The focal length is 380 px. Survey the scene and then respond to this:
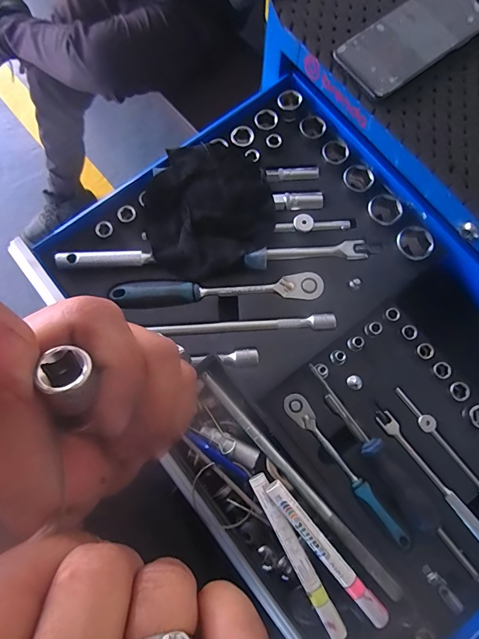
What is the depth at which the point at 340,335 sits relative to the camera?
420mm

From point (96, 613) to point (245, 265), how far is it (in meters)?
0.367

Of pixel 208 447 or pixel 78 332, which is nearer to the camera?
pixel 78 332

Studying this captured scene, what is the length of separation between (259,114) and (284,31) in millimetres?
84

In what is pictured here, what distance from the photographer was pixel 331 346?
0.418 m

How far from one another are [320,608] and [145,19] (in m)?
1.082

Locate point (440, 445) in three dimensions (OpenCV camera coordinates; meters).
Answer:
(0.212, 0.134, 0.396)

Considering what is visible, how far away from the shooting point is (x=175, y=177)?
44.5 cm

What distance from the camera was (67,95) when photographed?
1052 millimetres

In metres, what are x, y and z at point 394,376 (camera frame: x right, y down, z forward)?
(0.171, 0.063, 0.414)

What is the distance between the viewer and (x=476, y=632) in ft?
1.121

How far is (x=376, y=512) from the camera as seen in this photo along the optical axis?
1.232ft

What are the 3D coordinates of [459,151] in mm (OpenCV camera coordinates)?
(218, -166, 383)

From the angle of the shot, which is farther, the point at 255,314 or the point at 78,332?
the point at 255,314

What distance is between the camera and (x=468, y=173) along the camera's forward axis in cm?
37.4

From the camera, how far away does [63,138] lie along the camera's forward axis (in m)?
1.181

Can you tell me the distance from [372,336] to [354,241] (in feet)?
0.378

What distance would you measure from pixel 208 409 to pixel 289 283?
0.557 feet

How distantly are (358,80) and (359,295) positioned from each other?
0.222m

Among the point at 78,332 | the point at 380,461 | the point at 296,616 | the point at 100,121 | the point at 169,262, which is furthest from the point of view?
the point at 100,121

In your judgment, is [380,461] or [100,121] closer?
[380,461]

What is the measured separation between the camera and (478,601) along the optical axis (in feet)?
1.170

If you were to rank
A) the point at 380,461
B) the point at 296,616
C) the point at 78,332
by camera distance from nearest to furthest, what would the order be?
the point at 78,332, the point at 296,616, the point at 380,461
